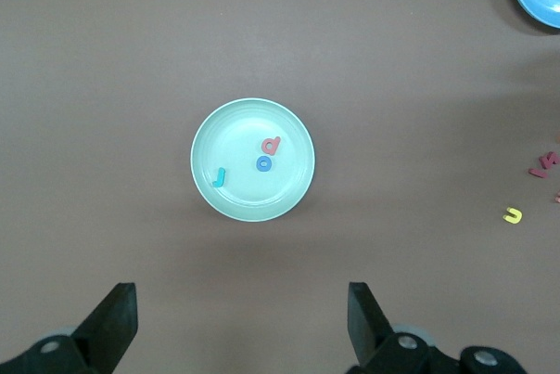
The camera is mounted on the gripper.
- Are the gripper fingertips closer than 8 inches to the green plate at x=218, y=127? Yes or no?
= no
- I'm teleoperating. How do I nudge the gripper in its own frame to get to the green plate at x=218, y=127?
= left by 2.7 inches, up by 2.8 inches, forward by 16.7 inches
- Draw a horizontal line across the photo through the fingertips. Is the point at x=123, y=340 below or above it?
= below
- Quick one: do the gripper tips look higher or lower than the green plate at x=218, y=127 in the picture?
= lower
